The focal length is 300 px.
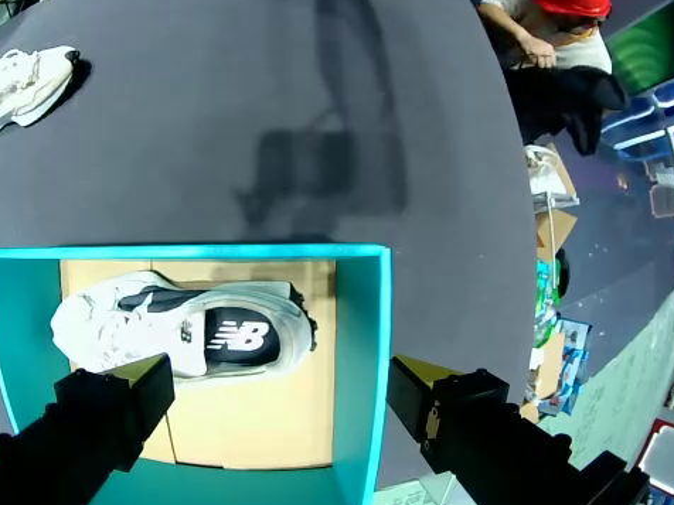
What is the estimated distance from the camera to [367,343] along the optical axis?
236 millimetres

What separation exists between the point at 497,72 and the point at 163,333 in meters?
0.63

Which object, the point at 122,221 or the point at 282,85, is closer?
the point at 122,221

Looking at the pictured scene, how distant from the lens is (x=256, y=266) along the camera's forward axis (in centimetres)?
32.1

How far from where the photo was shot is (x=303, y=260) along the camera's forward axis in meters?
0.33

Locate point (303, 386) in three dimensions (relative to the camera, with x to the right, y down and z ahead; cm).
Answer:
(-3.6, 15.9, 32.9)

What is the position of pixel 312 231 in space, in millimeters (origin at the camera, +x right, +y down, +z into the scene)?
(-28, -24, 339)

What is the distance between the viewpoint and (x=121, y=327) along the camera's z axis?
211mm

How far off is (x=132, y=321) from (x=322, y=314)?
20.4cm

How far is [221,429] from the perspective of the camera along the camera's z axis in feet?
1.00

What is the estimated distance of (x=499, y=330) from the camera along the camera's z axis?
40.0 cm

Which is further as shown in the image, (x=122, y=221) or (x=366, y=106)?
(x=366, y=106)

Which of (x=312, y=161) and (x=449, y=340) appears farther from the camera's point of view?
(x=449, y=340)

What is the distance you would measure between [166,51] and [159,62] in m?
0.02

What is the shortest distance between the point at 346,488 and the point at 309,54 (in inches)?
21.23

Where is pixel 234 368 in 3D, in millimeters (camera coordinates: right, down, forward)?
(-90, 106, 245)

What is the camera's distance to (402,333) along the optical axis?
36.2 cm

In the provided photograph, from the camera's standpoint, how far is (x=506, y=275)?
0.40 meters

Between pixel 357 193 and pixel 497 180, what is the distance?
0.23 m

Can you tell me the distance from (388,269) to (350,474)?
222mm

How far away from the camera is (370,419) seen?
0.22 m
